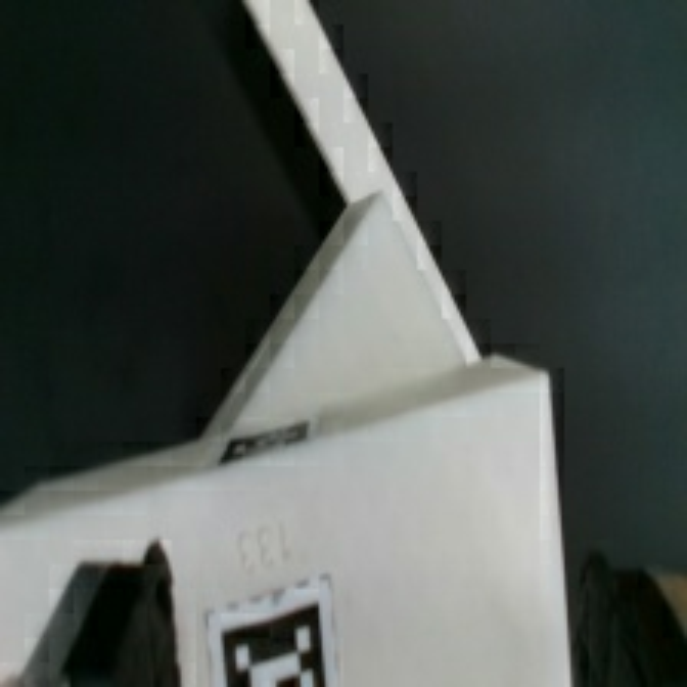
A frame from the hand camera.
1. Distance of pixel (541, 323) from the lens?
That's 27.1 cm.
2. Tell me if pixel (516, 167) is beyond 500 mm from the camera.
no
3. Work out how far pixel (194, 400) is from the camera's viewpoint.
Pixel (194, 400) sits about 26.2 cm away.
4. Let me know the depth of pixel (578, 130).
26.5 cm, roughly.
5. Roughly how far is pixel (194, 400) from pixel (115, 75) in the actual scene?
Roughly 10.2 cm.
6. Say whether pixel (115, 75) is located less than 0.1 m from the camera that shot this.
no
